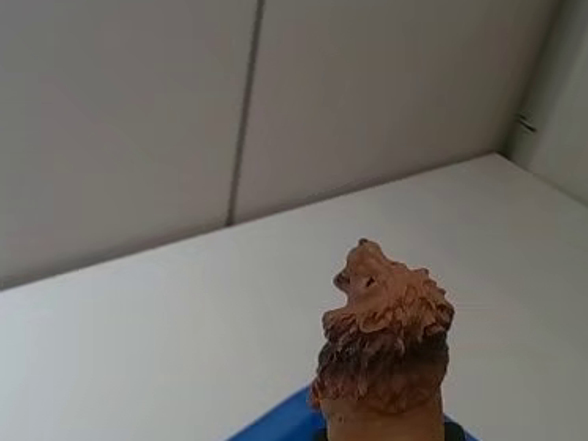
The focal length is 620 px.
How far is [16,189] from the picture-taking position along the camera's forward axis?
41.9cm

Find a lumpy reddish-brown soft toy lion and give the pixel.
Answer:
(387,392)

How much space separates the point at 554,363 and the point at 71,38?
1.361 feet

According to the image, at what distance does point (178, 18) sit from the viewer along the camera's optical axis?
16.81 inches

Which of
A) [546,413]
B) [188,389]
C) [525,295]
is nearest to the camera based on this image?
[188,389]

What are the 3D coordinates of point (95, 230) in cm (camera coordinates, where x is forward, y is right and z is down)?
(47.5, -14.5, 0.8)

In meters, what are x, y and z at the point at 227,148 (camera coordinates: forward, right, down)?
(0.517, -0.053, -0.058)

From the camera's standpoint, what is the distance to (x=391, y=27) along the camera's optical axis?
0.56m

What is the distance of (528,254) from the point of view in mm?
611

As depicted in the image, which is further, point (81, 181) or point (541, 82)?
point (541, 82)

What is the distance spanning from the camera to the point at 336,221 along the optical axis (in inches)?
23.36

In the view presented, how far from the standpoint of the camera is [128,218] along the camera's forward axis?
488 millimetres

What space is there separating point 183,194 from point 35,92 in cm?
14.7

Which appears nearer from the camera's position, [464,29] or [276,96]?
[276,96]

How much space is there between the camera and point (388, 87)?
608mm

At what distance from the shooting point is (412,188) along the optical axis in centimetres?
68.1

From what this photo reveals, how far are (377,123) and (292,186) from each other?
0.369ft

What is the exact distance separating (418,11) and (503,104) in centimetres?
25.3
